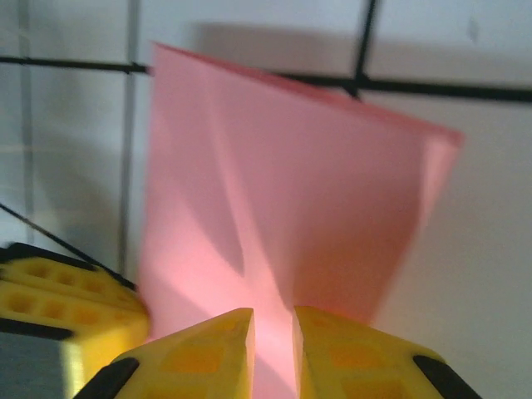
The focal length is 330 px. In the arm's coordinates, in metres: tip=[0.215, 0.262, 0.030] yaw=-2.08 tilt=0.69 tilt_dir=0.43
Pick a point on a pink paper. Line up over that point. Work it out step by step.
Pink paper: pixel (293, 191)
Spot straight below the gripper: (297, 307)
Error right in the picture: about 0.001 m
Error up in the picture: about 0.038 m
Picture right, in the arm's axes = (cos(yaw), sin(yaw)) = (cos(-2.08), sin(-2.08)) = (-0.487, -0.873)
Picture up, in the arm's axes = (-sin(yaw), cos(yaw)) = (0.873, -0.487)
Move = error right * picture right + error up * picture up = 0.001 * (-0.487, -0.873) + 0.038 * (0.873, -0.487) = (0.033, -0.019) m
Target = tip + move = (0.215, 0.262) + (0.033, -0.019) = (0.248, 0.243) m
Length of the move = sqrt(0.033^2 + (-0.019)^2) = 0.038 m
Lined up to begin with (within 0.02 m)? 0.038 >= 0.02, so no
